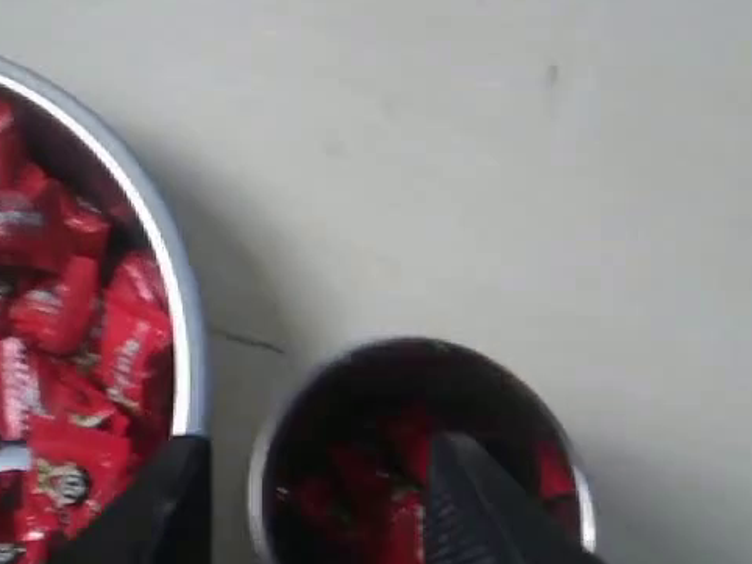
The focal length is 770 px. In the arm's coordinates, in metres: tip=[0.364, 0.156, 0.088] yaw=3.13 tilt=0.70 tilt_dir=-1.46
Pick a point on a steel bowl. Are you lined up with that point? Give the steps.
Steel bowl: pixel (473, 394)
Going straight down, the gripper lands at: (344, 511)
Gap right in the picture ~ 0.030 m
Gap up in the picture ~ 0.024 m
Picture right, in the arm's axes = (cos(yaw), sin(yaw)) = (cos(3.13), sin(3.13)) = (-1.000, 0.012)
Picture up, in the arm's axes = (-sin(yaw), cos(yaw)) = (-0.012, -1.000)
Move = gap right * picture right + gap up * picture up = 0.030 * (-1.000, 0.012) + 0.024 * (-0.012, -1.000) = (-0.030, -0.024) m
Goal = tip + move = (0.364, 0.156) + (-0.030, -0.024) = (0.334, 0.132) m
Distance to move = sqrt((-0.030)**2 + (-0.024)**2) = 0.038 m
Lined up (within 0.02 m)? 0.038 >= 0.02, so no
